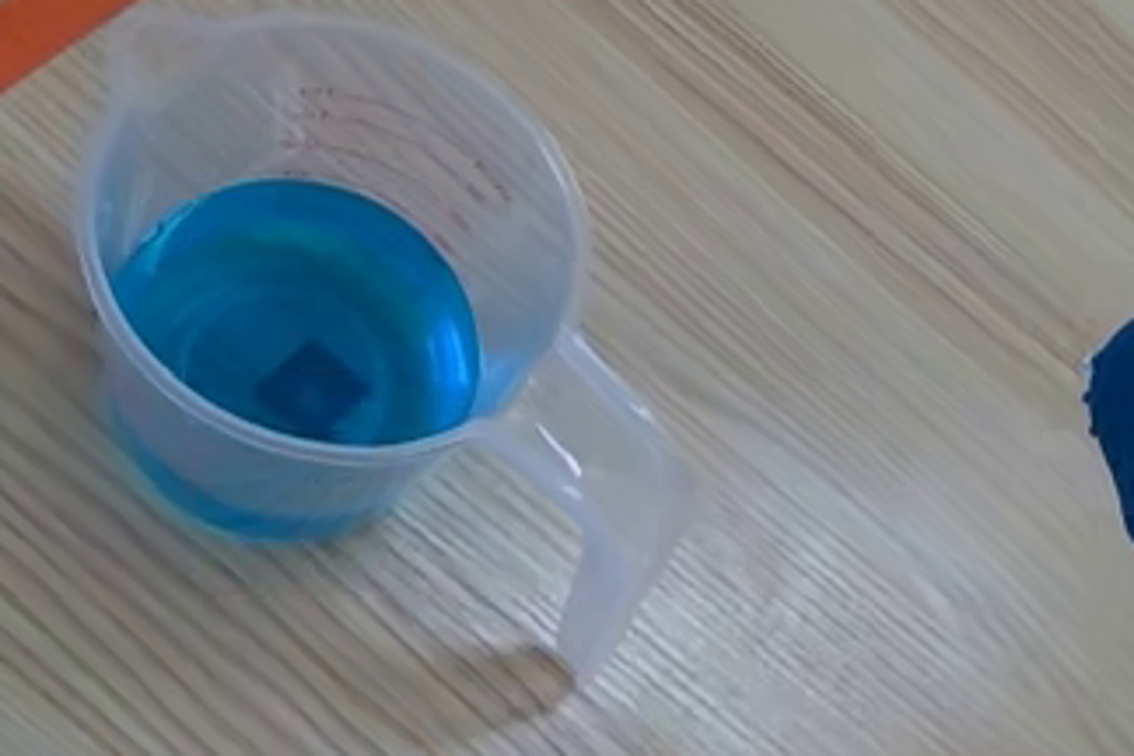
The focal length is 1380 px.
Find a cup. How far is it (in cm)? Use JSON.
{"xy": [295, 99], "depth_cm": 28.0}
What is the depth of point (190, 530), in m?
0.30
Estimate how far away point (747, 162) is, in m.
0.41
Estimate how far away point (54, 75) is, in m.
0.33
